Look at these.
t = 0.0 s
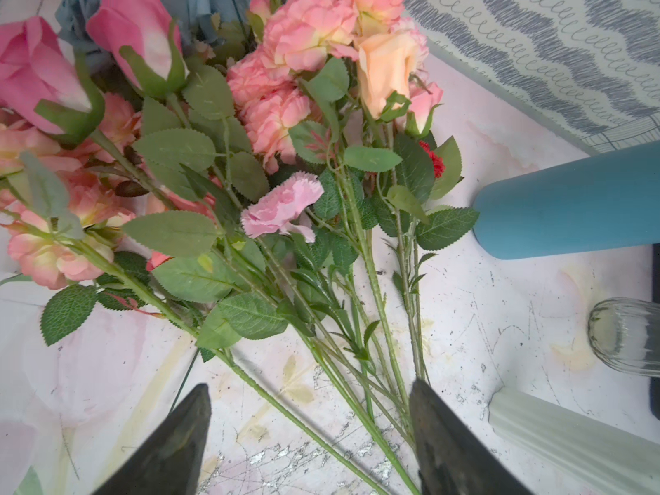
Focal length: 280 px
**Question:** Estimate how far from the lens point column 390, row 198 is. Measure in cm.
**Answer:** 23.1

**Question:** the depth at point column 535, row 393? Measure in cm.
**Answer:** 41.1

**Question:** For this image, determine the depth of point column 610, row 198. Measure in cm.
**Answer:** 26.0

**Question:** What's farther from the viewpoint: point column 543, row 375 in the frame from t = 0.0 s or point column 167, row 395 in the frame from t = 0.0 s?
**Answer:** point column 543, row 375 in the frame from t = 0.0 s

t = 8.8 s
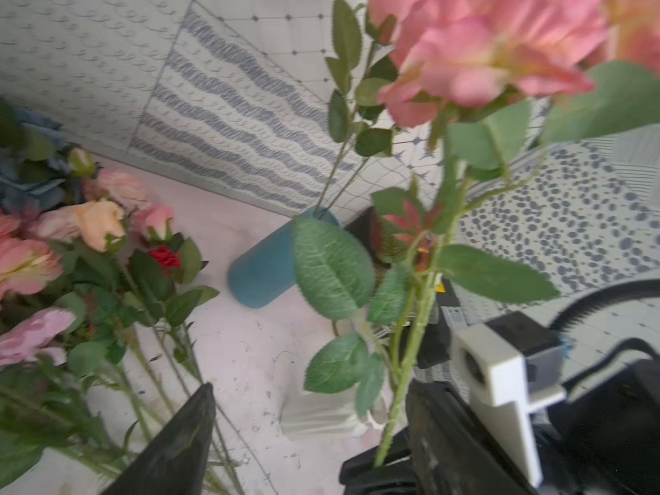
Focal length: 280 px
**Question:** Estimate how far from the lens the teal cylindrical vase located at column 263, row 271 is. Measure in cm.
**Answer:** 43.5

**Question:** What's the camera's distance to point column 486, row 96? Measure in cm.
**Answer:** 12.6

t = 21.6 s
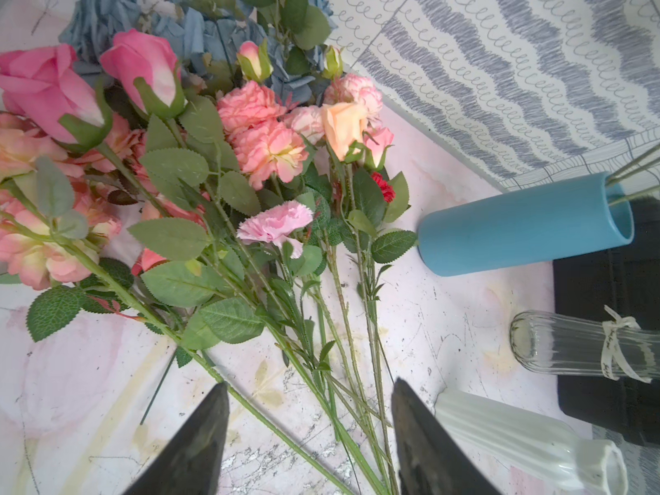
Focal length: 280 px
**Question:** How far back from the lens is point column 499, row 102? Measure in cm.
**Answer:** 46.3

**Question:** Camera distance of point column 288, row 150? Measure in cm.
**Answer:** 25.7

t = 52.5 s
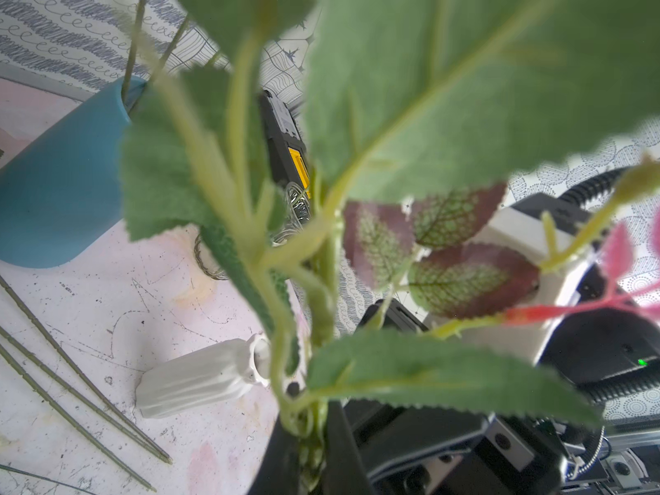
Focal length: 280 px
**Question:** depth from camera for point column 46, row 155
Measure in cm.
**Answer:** 20.4

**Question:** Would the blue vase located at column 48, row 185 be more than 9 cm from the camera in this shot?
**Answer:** yes

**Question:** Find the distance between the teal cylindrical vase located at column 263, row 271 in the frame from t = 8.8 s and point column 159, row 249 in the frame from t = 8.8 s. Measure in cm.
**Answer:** 15.1

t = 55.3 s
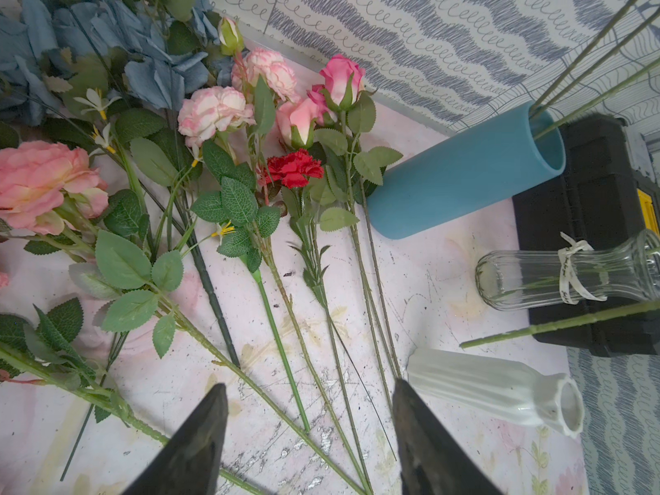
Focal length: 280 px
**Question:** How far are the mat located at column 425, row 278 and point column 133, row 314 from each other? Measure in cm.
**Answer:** 40.7

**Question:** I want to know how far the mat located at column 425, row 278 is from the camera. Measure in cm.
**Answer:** 47.2

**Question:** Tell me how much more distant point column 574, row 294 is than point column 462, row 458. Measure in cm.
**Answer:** 36.6

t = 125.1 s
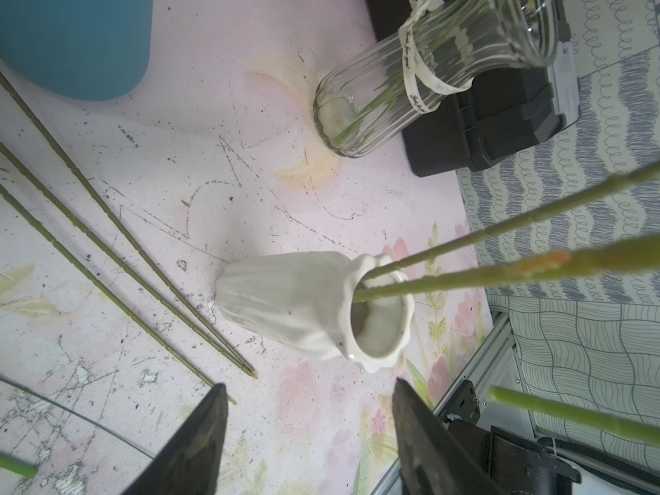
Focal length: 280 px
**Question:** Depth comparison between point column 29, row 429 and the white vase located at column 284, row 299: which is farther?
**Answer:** point column 29, row 429

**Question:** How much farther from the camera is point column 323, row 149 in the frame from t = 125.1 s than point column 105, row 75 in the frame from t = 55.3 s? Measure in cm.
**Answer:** 11.5

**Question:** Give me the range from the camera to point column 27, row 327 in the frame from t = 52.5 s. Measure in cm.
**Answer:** 25.7

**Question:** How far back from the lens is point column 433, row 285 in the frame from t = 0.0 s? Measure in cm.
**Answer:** 35.9

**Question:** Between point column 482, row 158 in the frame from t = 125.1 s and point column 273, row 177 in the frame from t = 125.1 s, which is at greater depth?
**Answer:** point column 482, row 158 in the frame from t = 125.1 s

